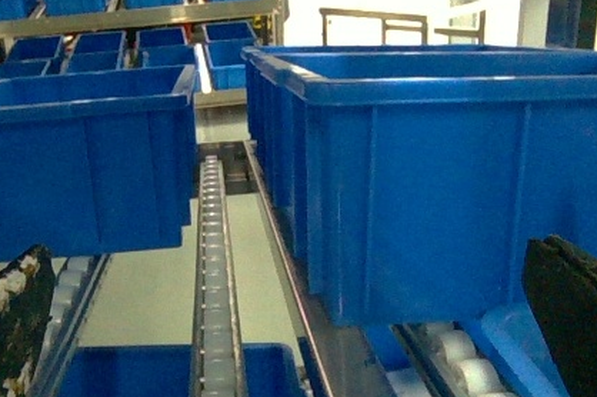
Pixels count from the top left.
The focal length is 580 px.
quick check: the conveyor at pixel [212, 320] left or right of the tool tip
From what I can see, left.

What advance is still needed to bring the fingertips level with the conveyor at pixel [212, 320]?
Around 0.263 metres to go.

